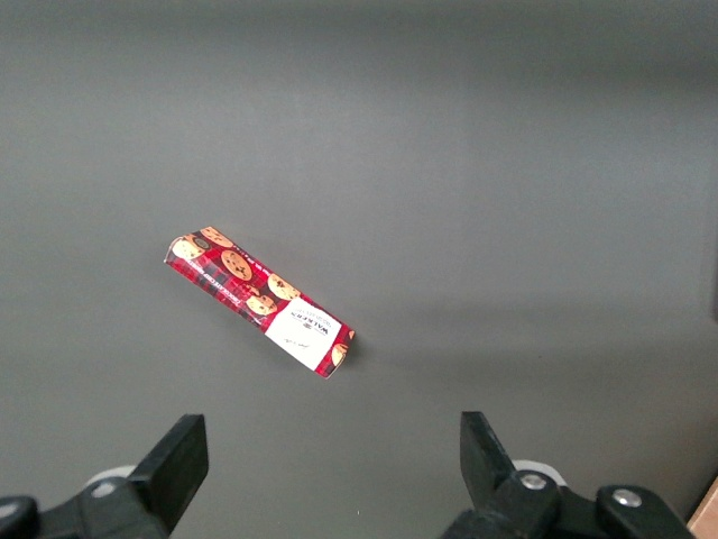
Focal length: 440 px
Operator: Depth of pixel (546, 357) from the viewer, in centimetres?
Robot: 57.1 cm
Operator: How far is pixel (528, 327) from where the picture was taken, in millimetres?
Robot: 564 mm
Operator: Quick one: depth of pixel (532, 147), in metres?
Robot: 0.524 m
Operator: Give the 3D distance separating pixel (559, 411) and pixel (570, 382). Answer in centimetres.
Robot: 4.4 cm
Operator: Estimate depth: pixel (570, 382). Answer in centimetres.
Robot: 57.7 cm
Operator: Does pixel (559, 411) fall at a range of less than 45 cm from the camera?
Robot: nope
